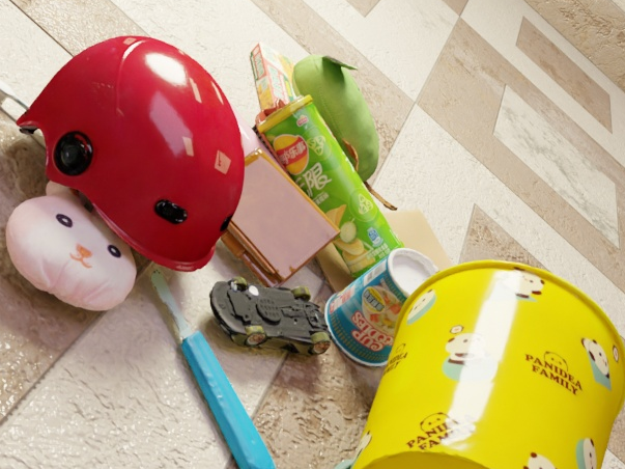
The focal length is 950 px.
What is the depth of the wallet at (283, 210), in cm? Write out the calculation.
Edges: (246, 155), (326, 245)
True size ≈ 12.7 cm
Size in the image = √((326 - 246)² + (245 - 155)²) = 120 px
Depth = focal length × true size / size in the image = 950 × 12.7 / 120 = 100.5 cm
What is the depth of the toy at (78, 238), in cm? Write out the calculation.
Edges: (17, 205), (118, 306)
True size ≈ 12.5 cm
Size in the image = √((118 - 17)² + (306 - 205)²) = 143 px
Depth = focal length × true size / size in the image = 950 × 12.5 / 143 = 83.0 cm
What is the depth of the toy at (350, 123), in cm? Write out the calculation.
Edges: (294, 65), (395, 208)
True size ≈ 22.5 cm
Size in the image = √((395 - 294)² + (208 - 65)²) = 175 px
Depth = focal length × true size / size in the image = 950 × 22.5 / 175 = 122.1 cm
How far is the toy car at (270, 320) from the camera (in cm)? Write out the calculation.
Edges: (210, 307), (326, 325)
True size ≈ 11.6 cm
Size in the image = √((326 - 210)² + (325 - 307)²) = 117 px
Depth = focal length × true size / size in the image = 950 × 11.6 / 117 = 94.2 cm
